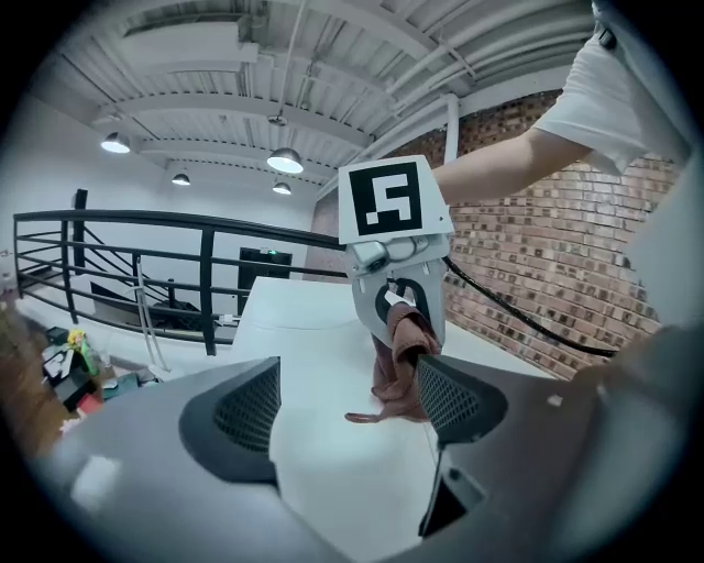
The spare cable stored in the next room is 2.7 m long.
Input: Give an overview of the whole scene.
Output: A gripper with dark textured fingers reaches over a white surface, where a second gripper bearing a square marker holds a brown cloth. A person's arm extends from the right in front of a brick wall. A dark metal railing, hanging lamps and a white ceiling with exposed pipes fill the background.
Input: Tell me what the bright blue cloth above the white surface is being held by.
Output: The cloth is brown rather than bright blue, and it is held by a gripper with a black and white marker on it.
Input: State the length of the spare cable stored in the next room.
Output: 2.7 m
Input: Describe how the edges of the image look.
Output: The corners are black and the view is strongly curved, as with a fisheye lens.
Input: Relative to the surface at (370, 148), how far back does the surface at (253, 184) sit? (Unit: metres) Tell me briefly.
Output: The depth of the surface at (253, 184) exceeds that of the surface at (370, 148) by 2.31 meters.
